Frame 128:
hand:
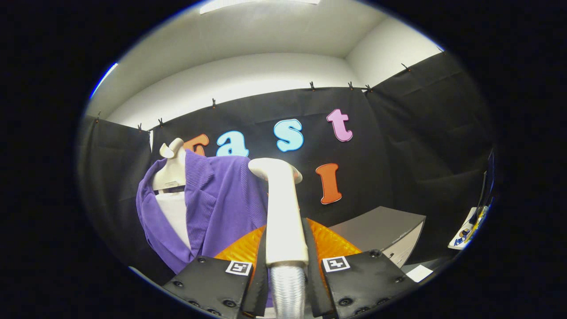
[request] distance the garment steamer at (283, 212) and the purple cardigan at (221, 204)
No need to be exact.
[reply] 0.21 m.
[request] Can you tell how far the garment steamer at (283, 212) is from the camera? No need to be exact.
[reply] 0.12 m.
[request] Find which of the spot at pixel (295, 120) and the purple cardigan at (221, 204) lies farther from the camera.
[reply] The spot at pixel (295, 120).
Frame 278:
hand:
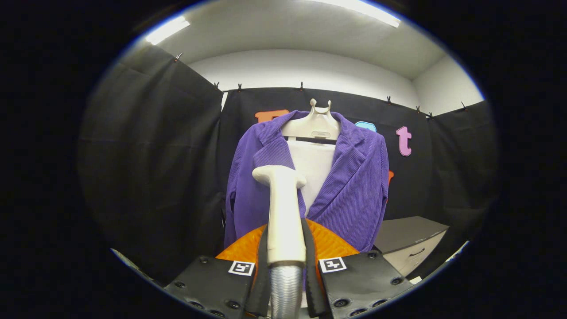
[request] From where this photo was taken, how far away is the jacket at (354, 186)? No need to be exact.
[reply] 0.33 m.
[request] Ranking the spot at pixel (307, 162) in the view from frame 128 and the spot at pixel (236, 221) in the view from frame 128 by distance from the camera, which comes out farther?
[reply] The spot at pixel (307, 162) in the view from frame 128.
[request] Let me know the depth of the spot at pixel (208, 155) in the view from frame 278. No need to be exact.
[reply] 1.04 m.
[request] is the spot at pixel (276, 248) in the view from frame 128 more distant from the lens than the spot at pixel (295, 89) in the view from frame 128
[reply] No.
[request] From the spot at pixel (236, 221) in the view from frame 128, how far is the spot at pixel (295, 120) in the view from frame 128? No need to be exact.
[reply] 0.92 m.
